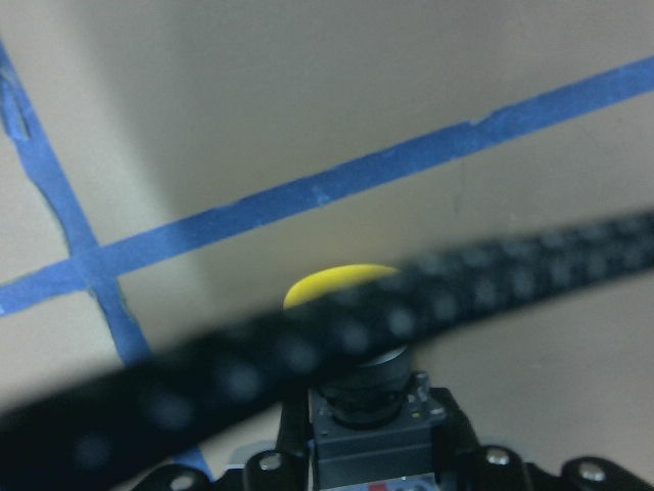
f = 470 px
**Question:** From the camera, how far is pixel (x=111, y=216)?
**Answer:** About 0.143 metres

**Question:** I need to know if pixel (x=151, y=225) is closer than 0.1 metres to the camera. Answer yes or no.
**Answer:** No

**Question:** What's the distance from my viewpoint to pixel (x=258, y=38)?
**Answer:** About 0.134 metres

